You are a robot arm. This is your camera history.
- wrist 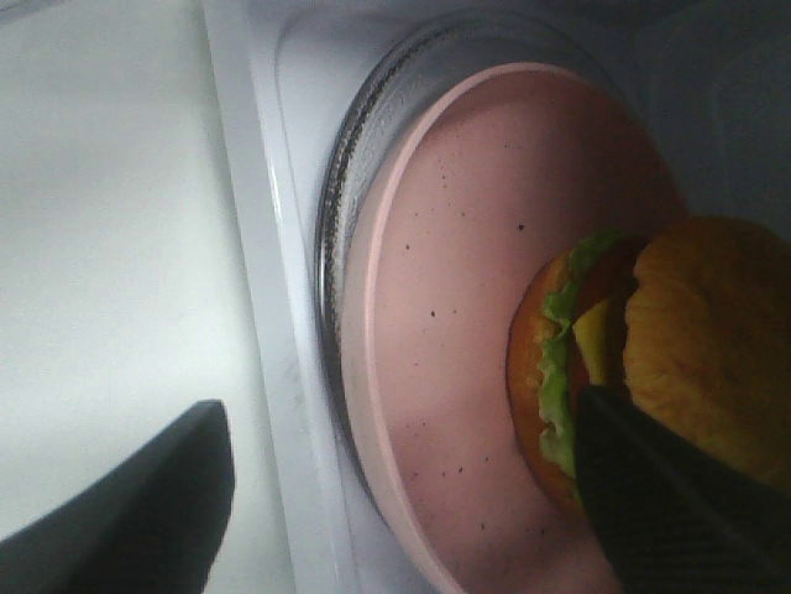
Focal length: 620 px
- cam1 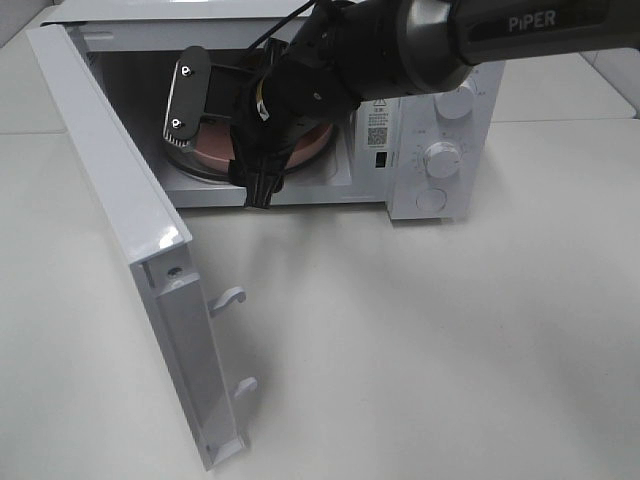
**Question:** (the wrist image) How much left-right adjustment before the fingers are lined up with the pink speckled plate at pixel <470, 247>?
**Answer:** right: 3.1 cm

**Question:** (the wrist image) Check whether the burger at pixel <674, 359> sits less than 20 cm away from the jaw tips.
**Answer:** yep

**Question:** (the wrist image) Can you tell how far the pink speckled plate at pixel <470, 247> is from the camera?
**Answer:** 23.5 cm

